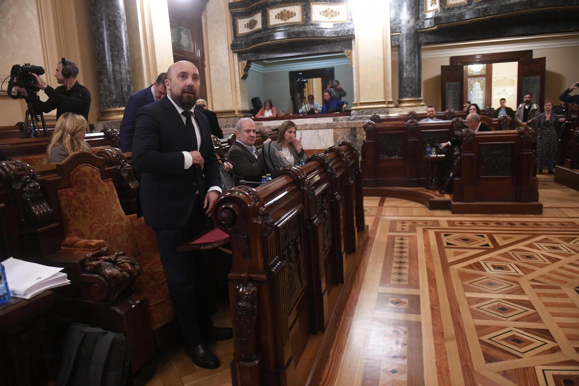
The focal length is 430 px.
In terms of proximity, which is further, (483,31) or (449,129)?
(483,31)

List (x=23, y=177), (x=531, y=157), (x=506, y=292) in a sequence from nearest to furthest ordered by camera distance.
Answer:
(x=23, y=177) → (x=506, y=292) → (x=531, y=157)

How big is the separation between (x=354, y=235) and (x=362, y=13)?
6401 millimetres

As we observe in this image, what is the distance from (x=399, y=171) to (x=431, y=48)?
23.2 feet

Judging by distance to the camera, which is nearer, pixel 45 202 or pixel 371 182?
pixel 45 202

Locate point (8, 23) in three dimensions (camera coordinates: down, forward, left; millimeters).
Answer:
(-2095, 5258, 3473)

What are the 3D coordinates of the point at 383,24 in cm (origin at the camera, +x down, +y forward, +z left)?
(-334, 843, -185)

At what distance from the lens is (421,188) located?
229 inches

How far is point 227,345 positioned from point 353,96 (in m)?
12.9

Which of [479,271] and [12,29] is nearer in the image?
[479,271]

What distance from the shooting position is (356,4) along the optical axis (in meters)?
8.41

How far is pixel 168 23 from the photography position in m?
7.19

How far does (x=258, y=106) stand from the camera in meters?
11.1

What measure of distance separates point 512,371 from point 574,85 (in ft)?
20.0

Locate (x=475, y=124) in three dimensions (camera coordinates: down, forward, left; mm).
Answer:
(-799, 5000, -2184)

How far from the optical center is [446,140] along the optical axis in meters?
5.71

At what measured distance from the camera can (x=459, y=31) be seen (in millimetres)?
8727

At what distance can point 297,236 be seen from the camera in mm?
1984

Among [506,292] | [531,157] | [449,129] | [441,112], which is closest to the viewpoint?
[506,292]

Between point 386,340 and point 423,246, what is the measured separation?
5.61 ft

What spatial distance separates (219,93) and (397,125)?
508cm

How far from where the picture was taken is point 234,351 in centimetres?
212

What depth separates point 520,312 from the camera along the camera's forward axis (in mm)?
2572
